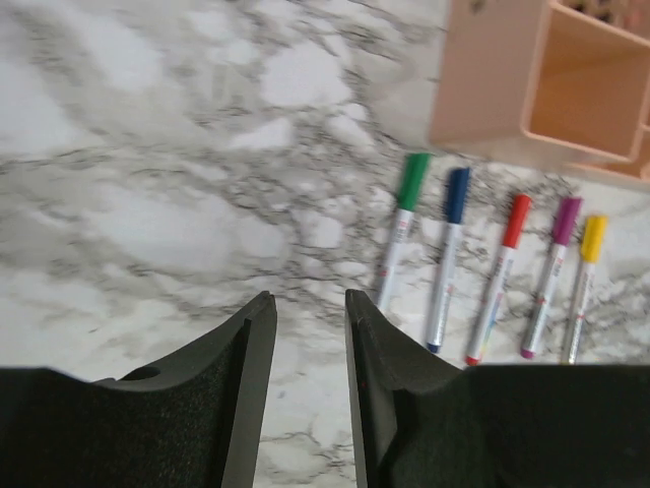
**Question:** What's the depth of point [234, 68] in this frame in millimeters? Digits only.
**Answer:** 232

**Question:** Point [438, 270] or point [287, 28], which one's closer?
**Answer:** point [287, 28]

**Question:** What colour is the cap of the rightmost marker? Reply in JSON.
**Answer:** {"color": "yellow"}

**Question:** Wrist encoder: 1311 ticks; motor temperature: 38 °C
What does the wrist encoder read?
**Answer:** 1311 ticks

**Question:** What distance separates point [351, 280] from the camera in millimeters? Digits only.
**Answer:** 279

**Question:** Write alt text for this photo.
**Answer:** A black gripper above a marbled surface with a row of capped markers beside a pale pink holder.

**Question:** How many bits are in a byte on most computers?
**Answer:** Eight bits

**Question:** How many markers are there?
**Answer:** There are five markers.

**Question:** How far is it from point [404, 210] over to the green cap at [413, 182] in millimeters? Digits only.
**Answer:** 20

